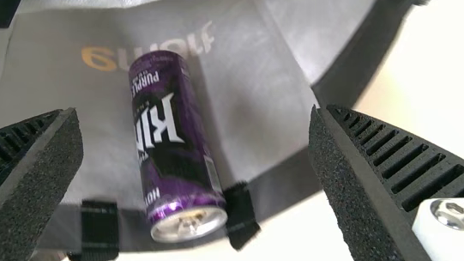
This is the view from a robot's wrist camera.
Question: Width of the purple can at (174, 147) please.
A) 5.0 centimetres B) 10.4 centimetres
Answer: A

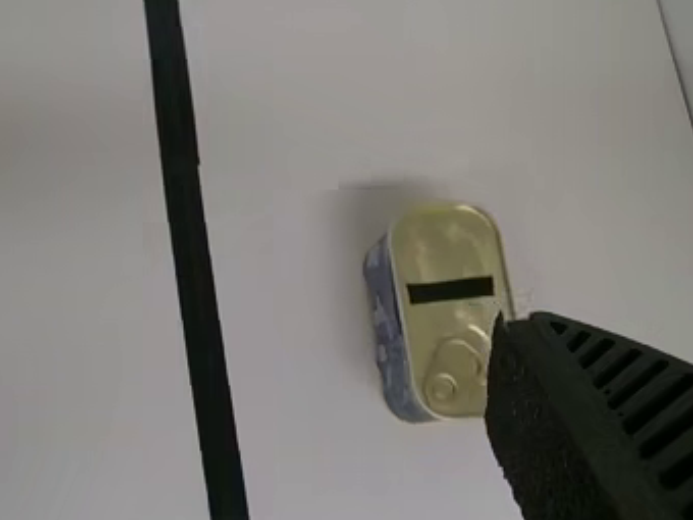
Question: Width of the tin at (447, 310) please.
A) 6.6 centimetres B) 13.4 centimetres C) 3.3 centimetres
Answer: A

